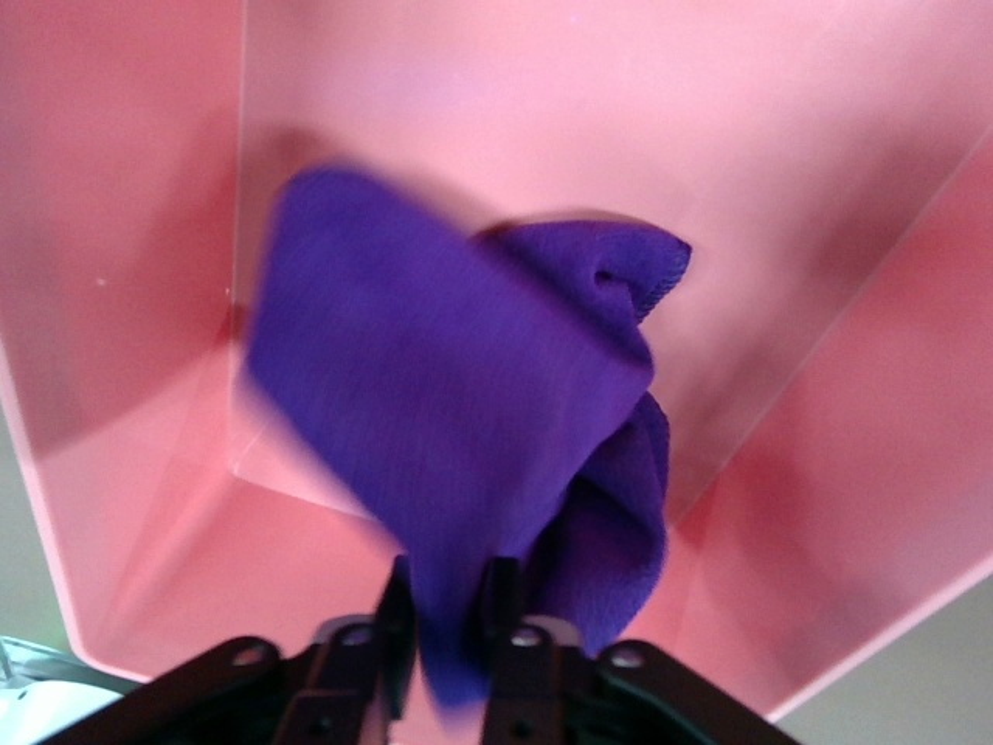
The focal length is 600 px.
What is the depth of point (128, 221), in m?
0.162
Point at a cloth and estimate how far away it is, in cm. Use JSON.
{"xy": [467, 404], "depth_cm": 17.2}
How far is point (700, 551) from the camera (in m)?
0.258
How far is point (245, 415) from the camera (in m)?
0.283
